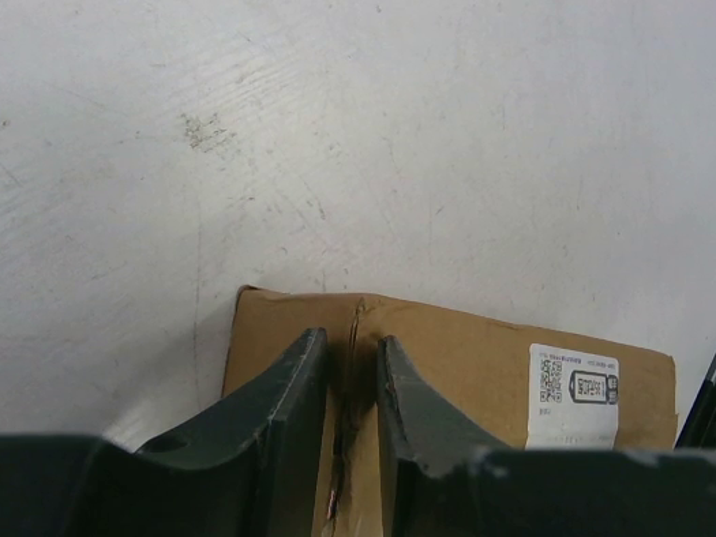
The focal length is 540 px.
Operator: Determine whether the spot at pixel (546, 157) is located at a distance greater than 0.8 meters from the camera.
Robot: no
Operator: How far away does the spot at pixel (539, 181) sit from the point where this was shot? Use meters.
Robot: 0.334 meters
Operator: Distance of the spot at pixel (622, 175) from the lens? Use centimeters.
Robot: 41.5 centimeters
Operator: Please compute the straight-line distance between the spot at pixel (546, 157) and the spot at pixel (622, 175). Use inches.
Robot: 4.6 inches
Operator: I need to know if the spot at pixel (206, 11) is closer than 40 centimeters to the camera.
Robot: yes
